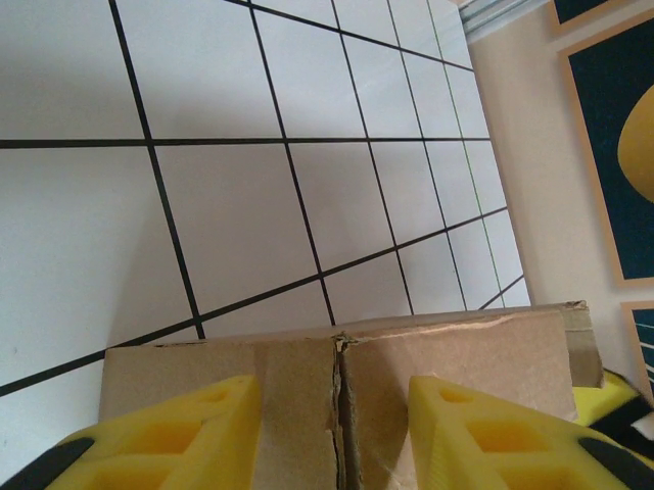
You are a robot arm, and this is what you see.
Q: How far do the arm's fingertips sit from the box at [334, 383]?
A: approx. 14 mm
